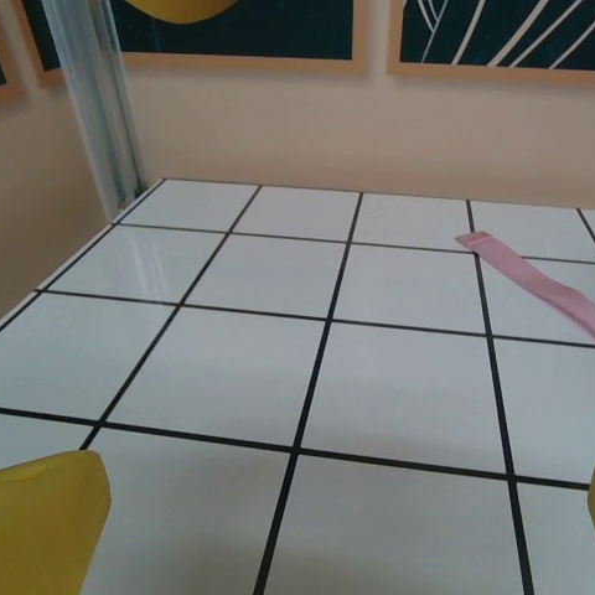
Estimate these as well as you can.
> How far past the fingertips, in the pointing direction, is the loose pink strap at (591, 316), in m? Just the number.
0.210
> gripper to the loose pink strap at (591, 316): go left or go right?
right
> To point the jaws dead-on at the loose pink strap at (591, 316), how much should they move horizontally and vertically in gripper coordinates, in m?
right 0.160, down 0.077
